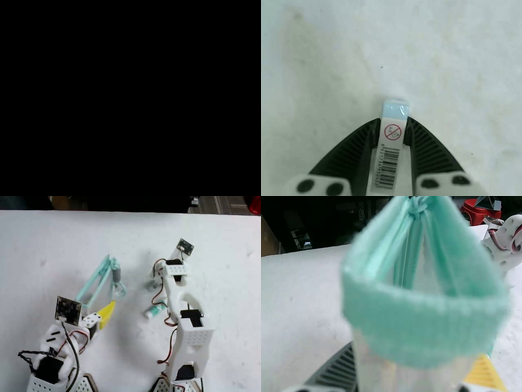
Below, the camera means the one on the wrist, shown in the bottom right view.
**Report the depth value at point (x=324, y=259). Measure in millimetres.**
417 millimeters

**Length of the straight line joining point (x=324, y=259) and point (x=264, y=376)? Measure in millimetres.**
260 millimeters

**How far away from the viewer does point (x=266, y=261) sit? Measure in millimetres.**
408 millimeters

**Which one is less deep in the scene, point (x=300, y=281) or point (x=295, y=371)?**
point (x=295, y=371)

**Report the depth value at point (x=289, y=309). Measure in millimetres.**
312 millimeters

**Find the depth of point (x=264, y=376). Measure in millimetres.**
233 millimeters

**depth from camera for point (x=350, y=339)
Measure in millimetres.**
271 millimeters

